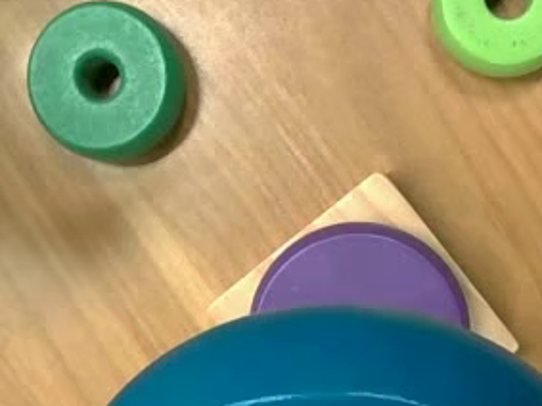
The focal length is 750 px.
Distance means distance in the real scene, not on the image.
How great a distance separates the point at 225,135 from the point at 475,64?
0.325 feet

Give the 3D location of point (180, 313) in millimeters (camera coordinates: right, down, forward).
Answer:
(-36, 45, 301)

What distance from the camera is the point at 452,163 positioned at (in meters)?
0.284

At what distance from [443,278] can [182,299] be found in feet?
0.356

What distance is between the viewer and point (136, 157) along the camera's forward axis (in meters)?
0.304

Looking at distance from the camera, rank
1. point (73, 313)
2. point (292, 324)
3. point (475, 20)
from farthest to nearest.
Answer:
point (73, 313) > point (475, 20) > point (292, 324)

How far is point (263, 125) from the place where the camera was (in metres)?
0.296

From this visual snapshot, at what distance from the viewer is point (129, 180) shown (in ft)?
0.999

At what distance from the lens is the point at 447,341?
0.075 meters

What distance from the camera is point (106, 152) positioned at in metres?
0.287

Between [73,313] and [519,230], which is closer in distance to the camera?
[519,230]

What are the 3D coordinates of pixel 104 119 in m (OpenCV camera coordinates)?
(-0.061, -0.030, 0.285)

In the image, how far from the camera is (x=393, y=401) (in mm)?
67

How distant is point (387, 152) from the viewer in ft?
0.944

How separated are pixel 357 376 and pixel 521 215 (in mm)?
229

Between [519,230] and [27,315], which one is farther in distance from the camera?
[27,315]

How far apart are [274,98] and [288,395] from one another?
234 millimetres

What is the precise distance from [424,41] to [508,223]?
0.076 m

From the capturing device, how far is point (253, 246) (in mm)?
296

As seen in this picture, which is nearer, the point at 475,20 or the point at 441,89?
the point at 475,20

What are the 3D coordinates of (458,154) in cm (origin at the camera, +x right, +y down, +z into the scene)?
(7.2, -1.9, 28.3)

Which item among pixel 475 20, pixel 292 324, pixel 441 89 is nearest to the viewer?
pixel 292 324

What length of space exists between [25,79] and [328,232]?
142 mm
